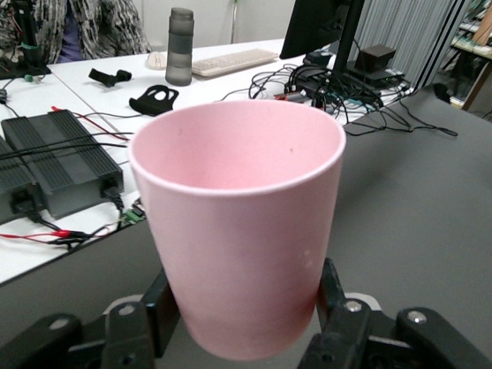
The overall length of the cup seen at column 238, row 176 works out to 9.6 cm.
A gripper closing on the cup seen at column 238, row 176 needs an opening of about 5.7 cm.
